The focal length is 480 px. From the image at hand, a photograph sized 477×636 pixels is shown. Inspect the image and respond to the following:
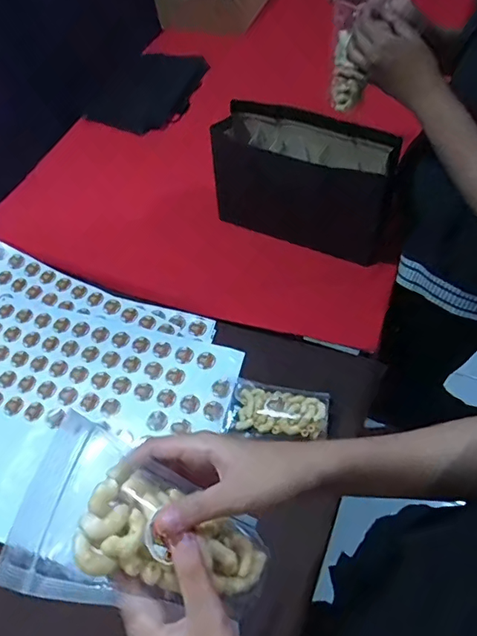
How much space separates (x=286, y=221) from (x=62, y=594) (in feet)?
2.275

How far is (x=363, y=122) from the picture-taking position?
73.8cm

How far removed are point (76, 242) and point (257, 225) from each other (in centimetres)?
57.5

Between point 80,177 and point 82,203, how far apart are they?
6.8cm

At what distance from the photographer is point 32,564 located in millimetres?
274

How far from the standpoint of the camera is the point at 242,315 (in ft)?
3.973

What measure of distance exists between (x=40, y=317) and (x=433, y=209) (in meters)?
0.672

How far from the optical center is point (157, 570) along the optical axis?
308mm

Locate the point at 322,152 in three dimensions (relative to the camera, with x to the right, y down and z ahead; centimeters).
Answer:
(14.3, -28.1, 80.9)

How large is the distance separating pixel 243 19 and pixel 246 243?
0.755 meters

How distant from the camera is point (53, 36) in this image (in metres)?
0.982

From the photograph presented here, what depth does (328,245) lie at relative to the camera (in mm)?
863

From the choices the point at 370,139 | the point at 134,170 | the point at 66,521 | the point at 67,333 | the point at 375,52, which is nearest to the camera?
the point at 66,521

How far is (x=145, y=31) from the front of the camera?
130.6cm

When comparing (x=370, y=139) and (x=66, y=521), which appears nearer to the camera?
(x=66, y=521)

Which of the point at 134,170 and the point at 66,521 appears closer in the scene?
the point at 66,521

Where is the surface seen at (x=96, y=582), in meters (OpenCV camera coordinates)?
(-0.083, 0.154, 0.288)

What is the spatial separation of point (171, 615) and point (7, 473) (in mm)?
506

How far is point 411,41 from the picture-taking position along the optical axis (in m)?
0.613

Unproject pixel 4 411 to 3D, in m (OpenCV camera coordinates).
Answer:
(-0.370, 0.147, 0.764)

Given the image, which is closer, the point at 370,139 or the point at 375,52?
the point at 375,52

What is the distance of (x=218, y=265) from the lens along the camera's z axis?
1.150 metres

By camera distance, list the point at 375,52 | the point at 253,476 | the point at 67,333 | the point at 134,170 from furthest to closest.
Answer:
the point at 134,170, the point at 67,333, the point at 375,52, the point at 253,476
